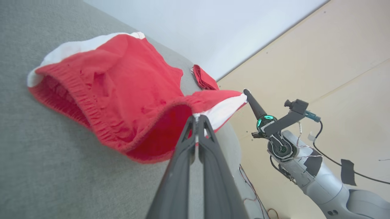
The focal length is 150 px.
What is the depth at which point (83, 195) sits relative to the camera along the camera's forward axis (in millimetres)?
131

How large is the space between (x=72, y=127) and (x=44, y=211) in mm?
73

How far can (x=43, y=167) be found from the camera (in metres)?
0.116

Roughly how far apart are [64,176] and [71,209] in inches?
1.12

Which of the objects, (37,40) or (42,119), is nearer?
(42,119)

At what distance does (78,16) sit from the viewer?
0.248 m

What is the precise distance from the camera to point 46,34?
0.175 meters

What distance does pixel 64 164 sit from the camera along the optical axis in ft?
0.422

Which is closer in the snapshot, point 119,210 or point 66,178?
point 66,178

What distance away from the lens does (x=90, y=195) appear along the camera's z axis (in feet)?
0.448

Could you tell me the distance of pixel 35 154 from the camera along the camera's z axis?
115mm

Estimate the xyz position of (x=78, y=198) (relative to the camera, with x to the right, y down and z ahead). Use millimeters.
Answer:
(-103, 84, 127)

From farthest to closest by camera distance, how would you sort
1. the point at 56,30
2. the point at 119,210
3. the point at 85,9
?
the point at 85,9, the point at 56,30, the point at 119,210

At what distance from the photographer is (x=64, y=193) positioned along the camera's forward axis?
0.120 meters

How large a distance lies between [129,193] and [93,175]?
4.8 cm

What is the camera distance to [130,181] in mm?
177

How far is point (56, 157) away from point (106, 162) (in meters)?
0.048

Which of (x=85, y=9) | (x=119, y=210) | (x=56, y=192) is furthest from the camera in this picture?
(x=85, y=9)

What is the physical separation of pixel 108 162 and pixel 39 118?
78 mm

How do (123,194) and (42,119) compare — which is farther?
(123,194)

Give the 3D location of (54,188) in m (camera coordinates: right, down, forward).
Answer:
(-0.115, 0.069, 0.116)

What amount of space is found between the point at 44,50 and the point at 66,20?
0.303 ft

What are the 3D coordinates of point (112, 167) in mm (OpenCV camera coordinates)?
(-92, 70, 166)
